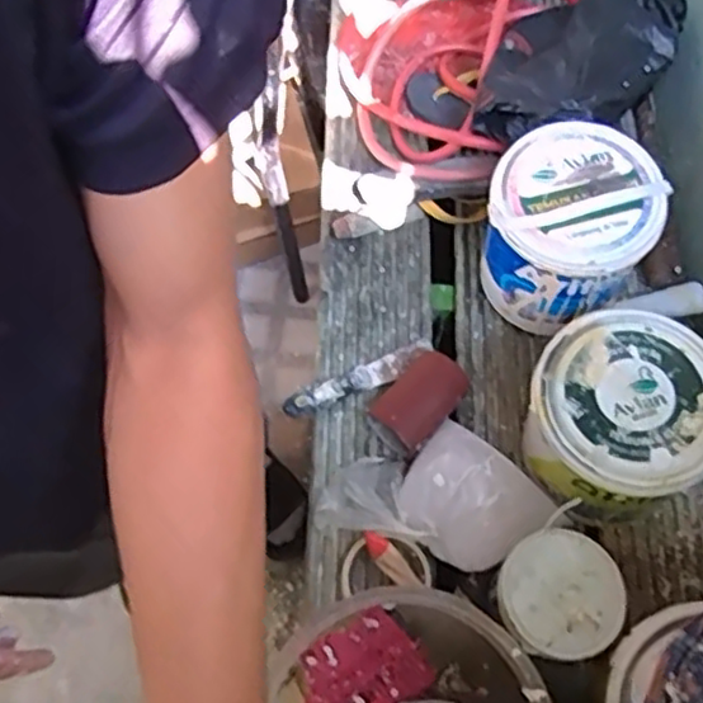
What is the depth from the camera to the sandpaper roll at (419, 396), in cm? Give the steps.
Edge pixels: (455, 361), (389, 432)
True span across the line of sight ≈ 11.2 cm
Span in pixels = sqrt((455 - 389)^2 + (432 - 361)^2) = 97 px
Focal length ≈ 790 px
Depth = focal length * true span / span in pixels = 790 * 11.2 / 97 = 91.2 cm
